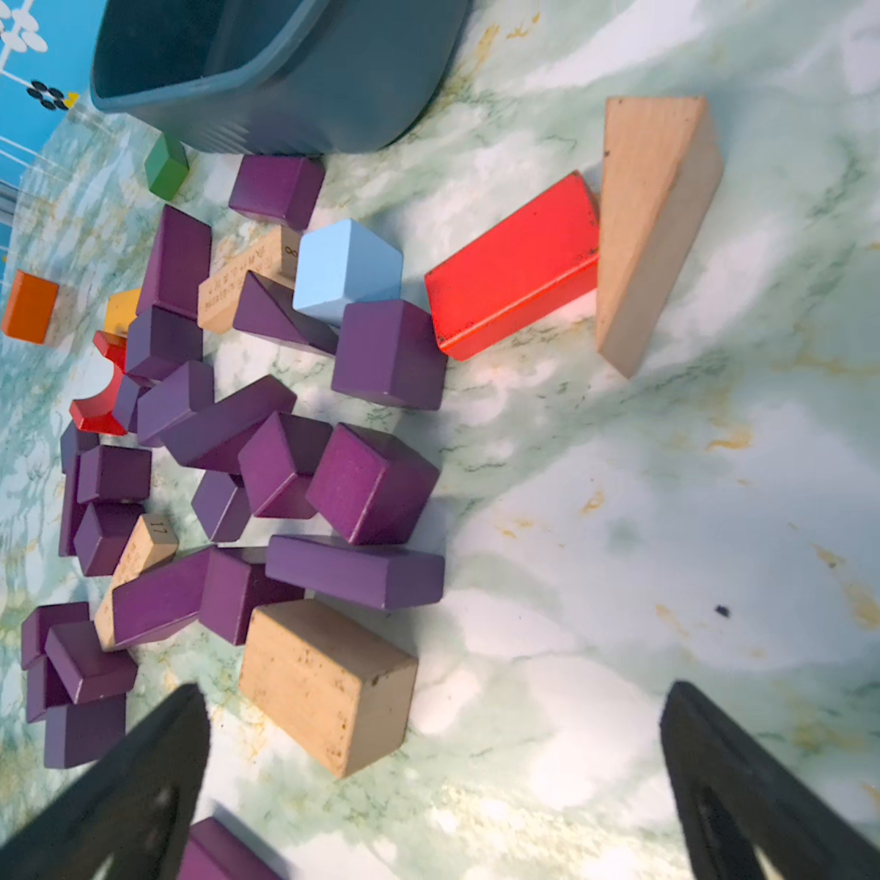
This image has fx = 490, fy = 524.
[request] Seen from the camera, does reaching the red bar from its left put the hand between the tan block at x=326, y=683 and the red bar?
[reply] yes
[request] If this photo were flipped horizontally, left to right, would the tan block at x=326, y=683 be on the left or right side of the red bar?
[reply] right
